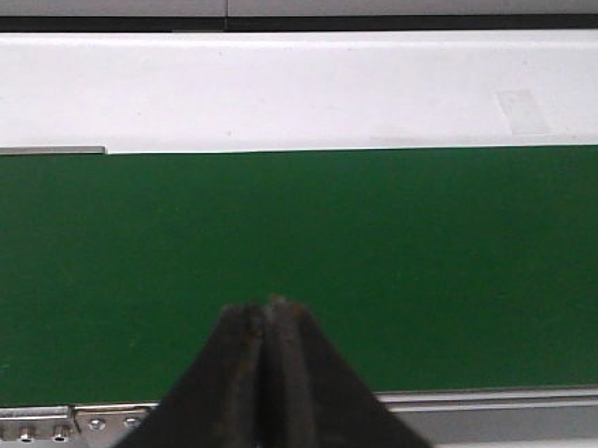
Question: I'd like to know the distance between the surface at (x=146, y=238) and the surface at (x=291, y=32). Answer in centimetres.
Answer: ~28.5 cm

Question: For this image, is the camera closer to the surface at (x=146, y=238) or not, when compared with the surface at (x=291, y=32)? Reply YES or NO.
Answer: YES

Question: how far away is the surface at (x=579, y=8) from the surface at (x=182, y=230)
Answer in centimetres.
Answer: ~42.0 cm

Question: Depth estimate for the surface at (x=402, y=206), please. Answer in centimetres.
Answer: ~37.3 cm

